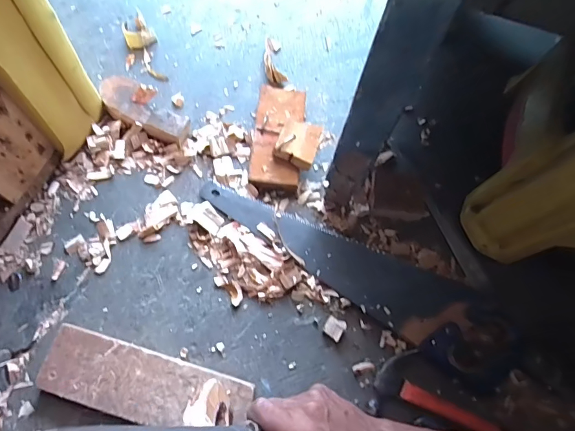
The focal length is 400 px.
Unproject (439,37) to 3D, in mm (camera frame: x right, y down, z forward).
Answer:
(120, -142, 329)

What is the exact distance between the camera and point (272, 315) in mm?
581

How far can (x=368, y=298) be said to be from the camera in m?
0.58

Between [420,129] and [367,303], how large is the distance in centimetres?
31.3

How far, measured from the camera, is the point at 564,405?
571mm

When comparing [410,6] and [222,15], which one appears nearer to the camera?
[410,6]

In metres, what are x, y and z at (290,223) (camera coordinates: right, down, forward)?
(0.002, 0.011, 0.605)

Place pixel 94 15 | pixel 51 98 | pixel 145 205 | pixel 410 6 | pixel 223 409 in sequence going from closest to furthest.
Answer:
1. pixel 410 6
2. pixel 223 409
3. pixel 51 98
4. pixel 145 205
5. pixel 94 15

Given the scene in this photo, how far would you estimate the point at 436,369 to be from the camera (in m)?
0.56

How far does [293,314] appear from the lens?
1.917ft

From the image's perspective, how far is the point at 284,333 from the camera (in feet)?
1.89

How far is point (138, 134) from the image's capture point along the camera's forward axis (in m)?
0.63

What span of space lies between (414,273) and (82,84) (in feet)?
1.84

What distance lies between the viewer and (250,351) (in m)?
0.56

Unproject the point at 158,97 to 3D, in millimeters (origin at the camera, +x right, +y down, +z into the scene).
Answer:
(-227, -207, 680)

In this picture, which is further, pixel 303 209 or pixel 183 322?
pixel 303 209

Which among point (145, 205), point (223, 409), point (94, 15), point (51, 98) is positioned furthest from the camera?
point (94, 15)

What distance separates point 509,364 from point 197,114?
591mm

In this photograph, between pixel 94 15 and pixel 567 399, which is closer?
pixel 567 399

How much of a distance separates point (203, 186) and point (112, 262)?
17.8cm

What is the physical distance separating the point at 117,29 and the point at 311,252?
22.12 inches

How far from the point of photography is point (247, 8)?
0.76m

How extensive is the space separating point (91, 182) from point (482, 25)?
0.72 meters
